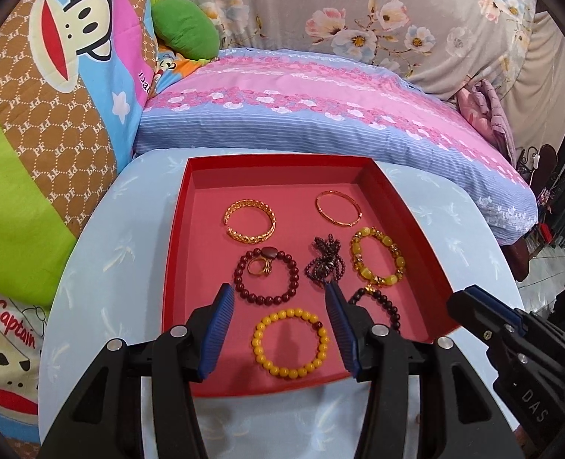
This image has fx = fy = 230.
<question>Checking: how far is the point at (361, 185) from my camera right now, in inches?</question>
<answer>about 12.2 in</answer>
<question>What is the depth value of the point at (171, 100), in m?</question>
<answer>about 0.393 m</answer>
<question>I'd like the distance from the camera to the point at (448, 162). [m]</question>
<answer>about 0.399 m</answer>
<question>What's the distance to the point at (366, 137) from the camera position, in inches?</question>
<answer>about 15.1 in</answer>
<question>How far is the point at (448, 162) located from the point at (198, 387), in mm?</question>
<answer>about 577 mm</answer>
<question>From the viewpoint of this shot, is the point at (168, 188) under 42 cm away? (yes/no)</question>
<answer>yes</answer>
